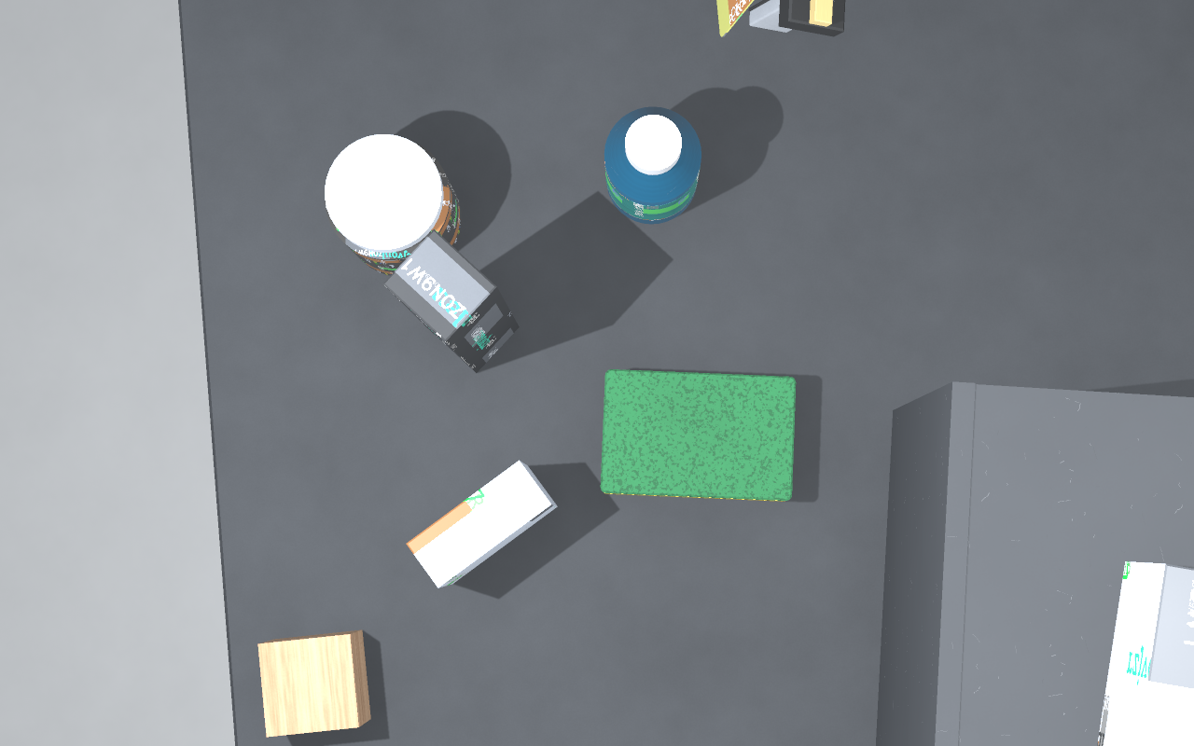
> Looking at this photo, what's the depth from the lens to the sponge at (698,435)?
45.0 in
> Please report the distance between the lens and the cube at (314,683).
43.9 in
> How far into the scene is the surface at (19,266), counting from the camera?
70.9 in
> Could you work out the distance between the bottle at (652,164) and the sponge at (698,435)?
6.4 in
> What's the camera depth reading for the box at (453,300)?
38.8 in
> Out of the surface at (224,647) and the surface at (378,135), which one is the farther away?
the surface at (224,647)
